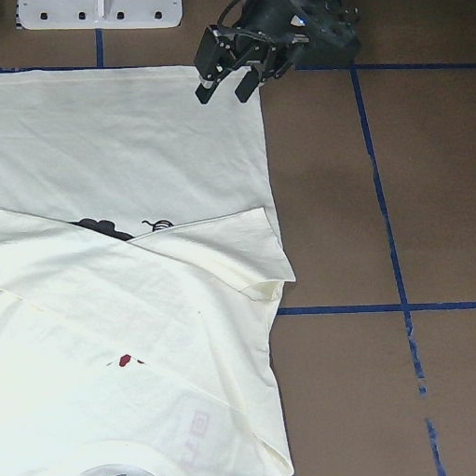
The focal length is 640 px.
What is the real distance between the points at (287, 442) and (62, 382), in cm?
28.1
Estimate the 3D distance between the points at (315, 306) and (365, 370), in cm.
10.1
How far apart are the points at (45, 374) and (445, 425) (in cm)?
50.0
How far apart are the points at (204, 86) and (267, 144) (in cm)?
22.6
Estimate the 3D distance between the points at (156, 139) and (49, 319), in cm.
31.3
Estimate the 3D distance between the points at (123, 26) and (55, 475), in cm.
67.5
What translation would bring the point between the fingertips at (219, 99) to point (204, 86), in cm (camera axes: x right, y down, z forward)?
-2.3, -0.7, -4.3
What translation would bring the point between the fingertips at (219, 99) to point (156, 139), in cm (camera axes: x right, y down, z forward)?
-7.6, 3.0, 14.2
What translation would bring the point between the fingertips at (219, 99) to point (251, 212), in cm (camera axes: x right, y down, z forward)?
5.5, 14.0, 8.9
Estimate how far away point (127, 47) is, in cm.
102.1
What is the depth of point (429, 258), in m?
0.888
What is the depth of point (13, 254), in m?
0.850
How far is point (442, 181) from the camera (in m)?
0.942
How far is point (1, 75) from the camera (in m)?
0.985
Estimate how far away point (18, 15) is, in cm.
102.5
